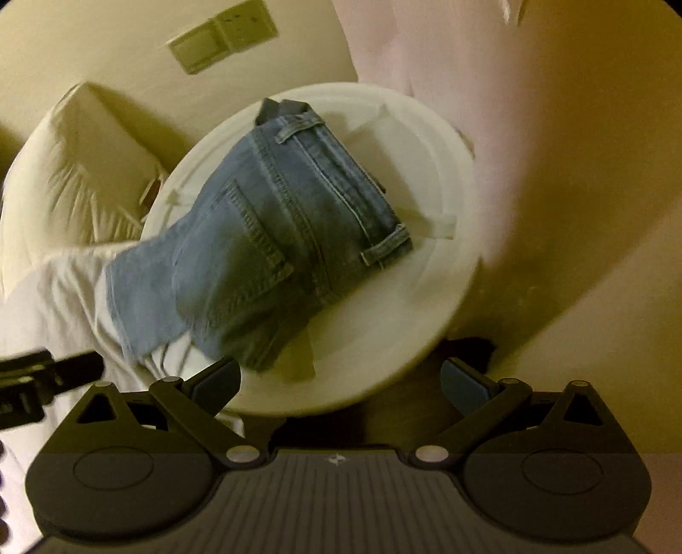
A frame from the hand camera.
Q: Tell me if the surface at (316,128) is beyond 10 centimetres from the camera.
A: Yes.
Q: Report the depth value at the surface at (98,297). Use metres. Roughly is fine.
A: 0.40 metres, roughly.
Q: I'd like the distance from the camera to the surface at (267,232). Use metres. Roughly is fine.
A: About 0.30 metres from the camera.
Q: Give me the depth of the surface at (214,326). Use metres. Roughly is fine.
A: The camera is 0.30 metres from the surface at (214,326).
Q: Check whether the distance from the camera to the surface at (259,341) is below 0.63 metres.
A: Yes.
